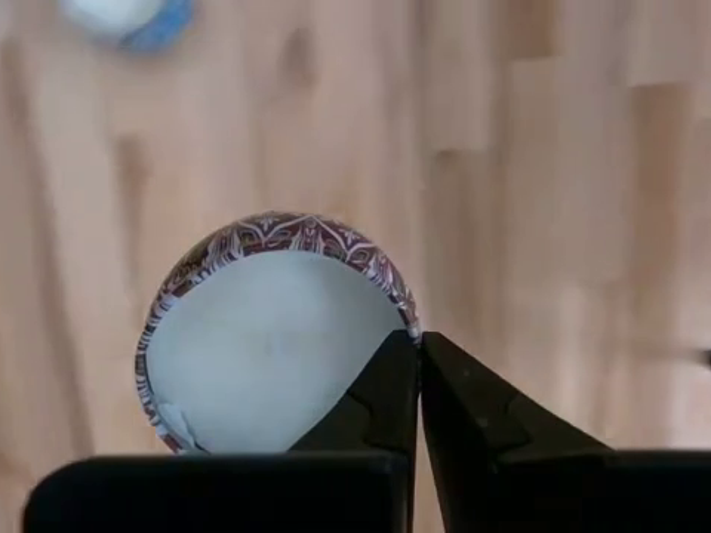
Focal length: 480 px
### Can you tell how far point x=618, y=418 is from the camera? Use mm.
318 millimetres

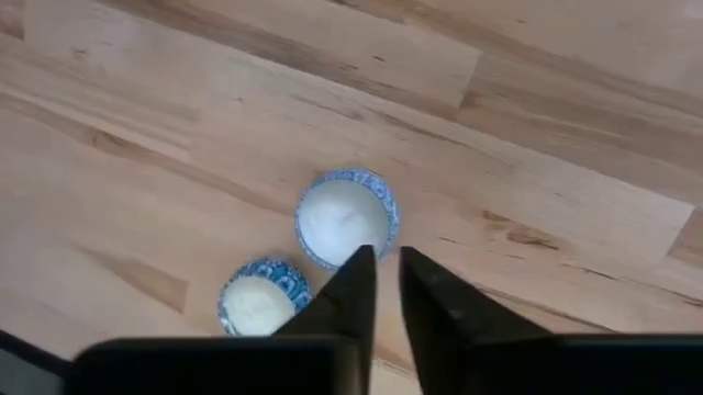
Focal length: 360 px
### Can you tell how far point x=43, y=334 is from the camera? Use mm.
328 millimetres

